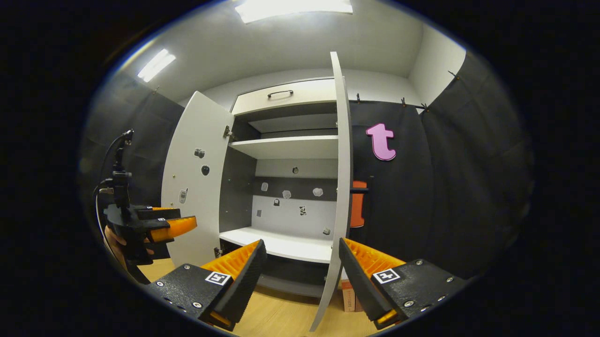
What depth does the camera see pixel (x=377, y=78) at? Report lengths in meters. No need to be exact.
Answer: 1.56 m.
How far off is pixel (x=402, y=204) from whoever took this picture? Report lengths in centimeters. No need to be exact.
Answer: 75 cm.
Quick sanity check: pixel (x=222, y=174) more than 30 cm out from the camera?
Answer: Yes.
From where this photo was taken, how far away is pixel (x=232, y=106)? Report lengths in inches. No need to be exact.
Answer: 25 in.
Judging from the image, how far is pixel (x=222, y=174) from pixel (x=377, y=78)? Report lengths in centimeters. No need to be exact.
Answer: 233 cm.
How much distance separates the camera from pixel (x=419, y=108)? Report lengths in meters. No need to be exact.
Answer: 0.87 m.
